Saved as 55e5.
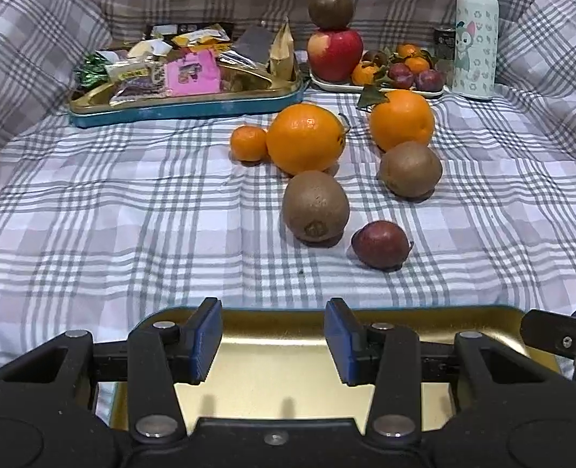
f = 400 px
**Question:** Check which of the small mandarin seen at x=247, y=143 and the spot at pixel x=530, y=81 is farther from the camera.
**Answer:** The more distant is the spot at pixel x=530, y=81.

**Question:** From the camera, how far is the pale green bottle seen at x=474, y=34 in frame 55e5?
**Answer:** That's 46.3 cm.

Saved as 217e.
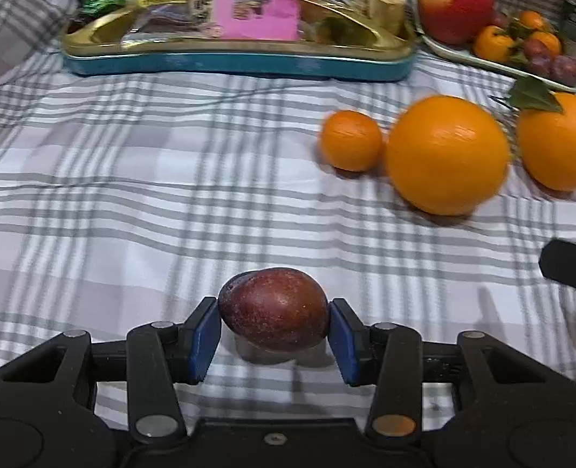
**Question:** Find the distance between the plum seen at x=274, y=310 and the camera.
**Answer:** Roughly 13.7 cm from the viewpoint.

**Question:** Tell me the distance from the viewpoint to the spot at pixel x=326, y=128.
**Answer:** Roughly 22.7 cm from the viewpoint.

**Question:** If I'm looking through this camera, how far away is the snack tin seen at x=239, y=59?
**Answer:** I'd estimate 27.6 cm.

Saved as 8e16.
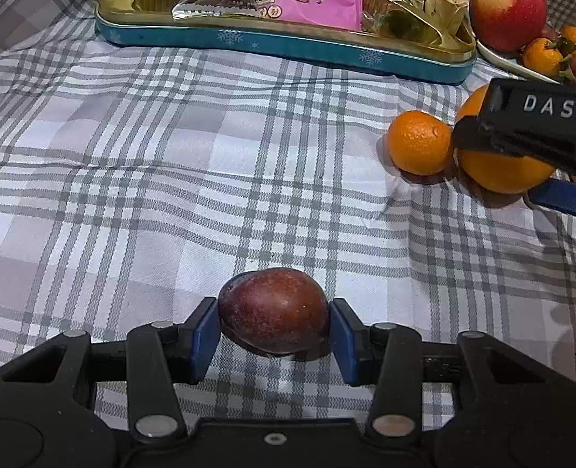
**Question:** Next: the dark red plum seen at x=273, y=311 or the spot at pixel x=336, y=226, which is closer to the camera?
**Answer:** The dark red plum seen at x=273, y=311 is nearer.

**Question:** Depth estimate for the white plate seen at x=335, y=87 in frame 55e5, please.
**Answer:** About 49.6 cm from the camera.

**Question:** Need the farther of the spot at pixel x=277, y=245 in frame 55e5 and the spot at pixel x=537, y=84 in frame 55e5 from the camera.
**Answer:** That's the spot at pixel x=537, y=84 in frame 55e5.

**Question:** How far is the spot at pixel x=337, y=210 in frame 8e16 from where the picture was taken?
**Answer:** Approximately 20.8 cm.

